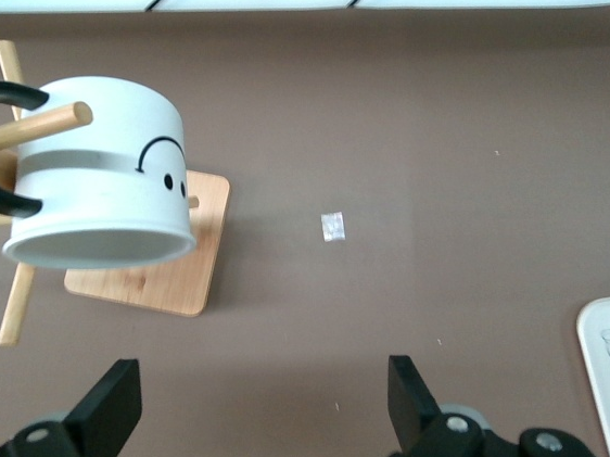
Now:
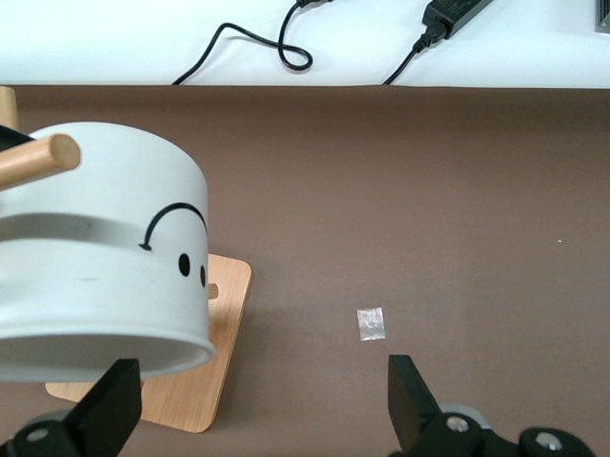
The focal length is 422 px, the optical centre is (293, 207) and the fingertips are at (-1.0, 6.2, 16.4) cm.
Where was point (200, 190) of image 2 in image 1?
[176, 125]
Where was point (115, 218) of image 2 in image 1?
[116, 151]
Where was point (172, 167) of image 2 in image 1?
[153, 109]
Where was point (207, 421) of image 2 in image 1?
[200, 307]
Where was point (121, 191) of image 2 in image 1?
[117, 130]
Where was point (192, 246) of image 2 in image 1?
[173, 168]
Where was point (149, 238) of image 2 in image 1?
[141, 164]
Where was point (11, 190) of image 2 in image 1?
[45, 137]
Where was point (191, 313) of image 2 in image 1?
[176, 214]
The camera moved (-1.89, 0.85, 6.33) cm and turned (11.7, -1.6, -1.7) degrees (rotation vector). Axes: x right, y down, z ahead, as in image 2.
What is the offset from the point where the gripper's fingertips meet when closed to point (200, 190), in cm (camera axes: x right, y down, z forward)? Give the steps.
Same point in image 1: (176, 125)
Lens distortion: small
Without the rotation = (176, 125) rotated by (-11.7, 1.6, 1.7) degrees = (192, 209)
Disparity in y = 209 - 190 = 19 px
Pixels from centre = 209 - 207 = 2 px
Depth = (focal length * move down - pixels from centre * move ahead) / disparity = (422 * 0.85 - 2 * 6.33) / 19 = (358.7 - 12.66) / 19 = 346.04 / 19 = 18.2 cm
Right of the camera = (x - centre x) * depth / focal length = (200 - 293) * 18.2 / 422 = -4.0 cm
Down from the camera = (y - centre y) * depth / focal length = (190 - 207) * 18.2 / 422 = -0.7 cm
From the fingertips = (right, down, depth) - fingertips = (-4.0, -0.7, 18.2) - (-1.0, 6.2, 16.4) = (-3.0, -6.9, 1.8) cm
Is that point where the fingertips would close? no
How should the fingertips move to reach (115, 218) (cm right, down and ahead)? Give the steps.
Same point in image 1: (116, 151)
Lens distortion: small
Without the rotation = (116, 151) rotated by (-11.7, 1.6, 1.7) degrees = (131, 233)
Disparity in x = 131 - 115 = 16 px
Pixels from centre = 131 - 293 = -162 px
Depth = (focal length * move right - pixels from centre * move ahead) / disparity = (422 * (-1.89) - (-162) * 6.33) / 16 = (-797.58 - (-1025.46)) / 16 = 227.88 / 16 = 14.2 cm
Right of the camera = (x - centre x) * depth / focal length = (115 - 293) * 14.2 / 422 = -6.0 cm
Down from the camera = (y - centre y) * depth / focal length = (218 - 207) * 14.2 / 422 = 0.4 cm
From the fingertips = (right, down, depth) - fingertips = (-6.0, 0.4, 14.2) - (-1.0, 6.2, 16.4) = (-5.0, -5.8, -2.2) cm
Is that point where the fingertips would close? no
